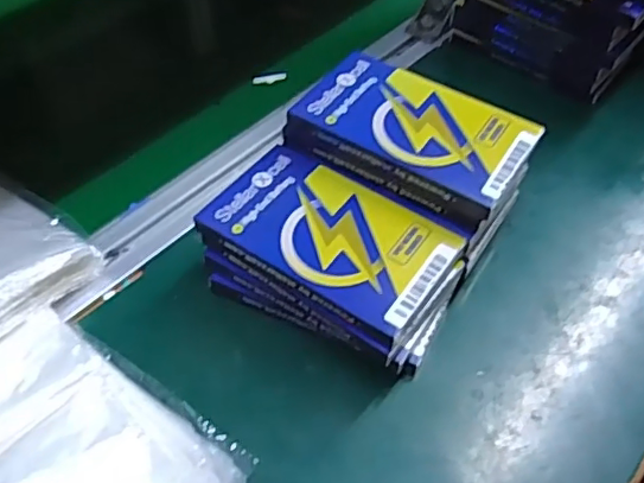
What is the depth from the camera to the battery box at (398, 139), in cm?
40.2
